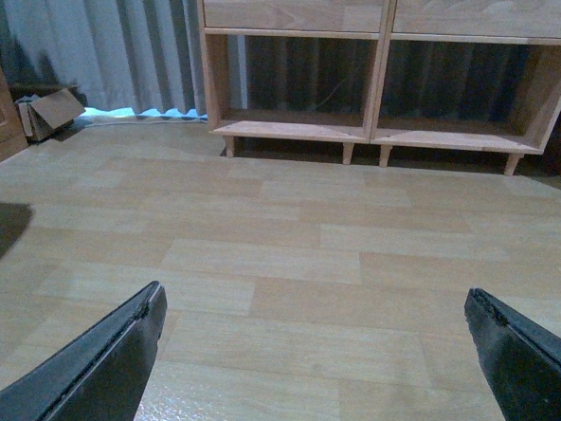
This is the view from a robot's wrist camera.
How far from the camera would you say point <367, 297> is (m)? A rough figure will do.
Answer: 0.83 m.
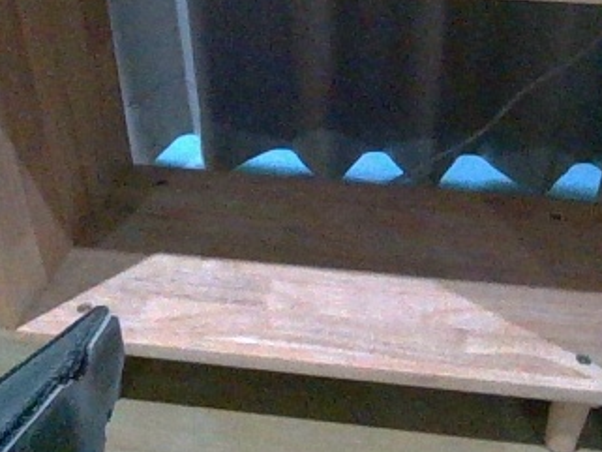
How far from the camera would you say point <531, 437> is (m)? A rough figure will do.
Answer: 0.74 m.
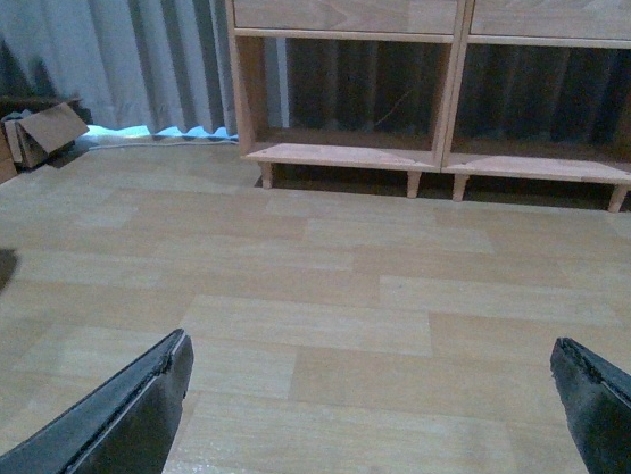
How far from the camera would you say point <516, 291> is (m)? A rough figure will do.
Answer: 0.97 m.
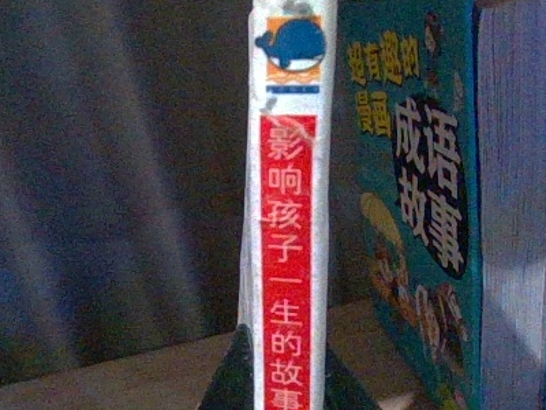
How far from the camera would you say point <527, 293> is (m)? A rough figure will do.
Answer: 0.27 m.
